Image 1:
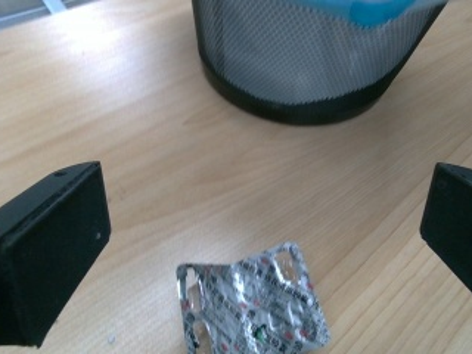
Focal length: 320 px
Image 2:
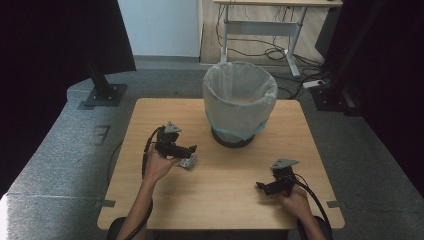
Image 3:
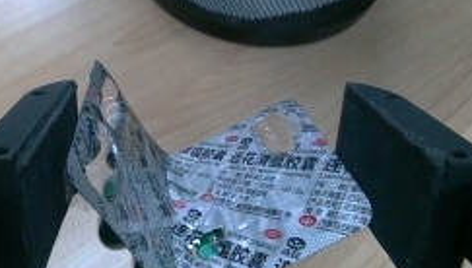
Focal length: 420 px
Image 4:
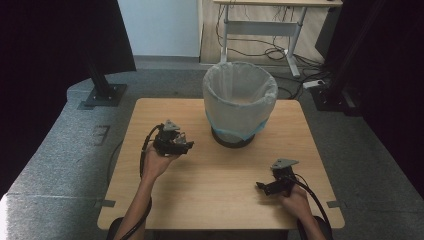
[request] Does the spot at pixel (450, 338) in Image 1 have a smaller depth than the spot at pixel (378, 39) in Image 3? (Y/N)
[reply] Y
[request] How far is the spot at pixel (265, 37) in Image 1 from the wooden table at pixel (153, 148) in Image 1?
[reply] about 116 mm
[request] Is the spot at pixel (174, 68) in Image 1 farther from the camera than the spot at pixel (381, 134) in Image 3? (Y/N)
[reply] Y
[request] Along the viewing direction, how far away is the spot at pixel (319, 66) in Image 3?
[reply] about 278 mm
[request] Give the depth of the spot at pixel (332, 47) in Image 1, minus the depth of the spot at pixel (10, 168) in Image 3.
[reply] 145 mm
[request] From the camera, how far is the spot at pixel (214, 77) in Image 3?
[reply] about 262 mm
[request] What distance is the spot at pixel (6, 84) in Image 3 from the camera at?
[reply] about 236 mm
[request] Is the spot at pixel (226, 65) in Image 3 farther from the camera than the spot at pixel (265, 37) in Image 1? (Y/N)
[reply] Y
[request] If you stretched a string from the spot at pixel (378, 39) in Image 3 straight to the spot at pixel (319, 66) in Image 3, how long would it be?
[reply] about 52 mm
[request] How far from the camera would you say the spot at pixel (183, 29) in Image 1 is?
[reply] about 337 mm
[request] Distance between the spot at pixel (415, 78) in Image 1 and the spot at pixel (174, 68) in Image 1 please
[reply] about 237 mm
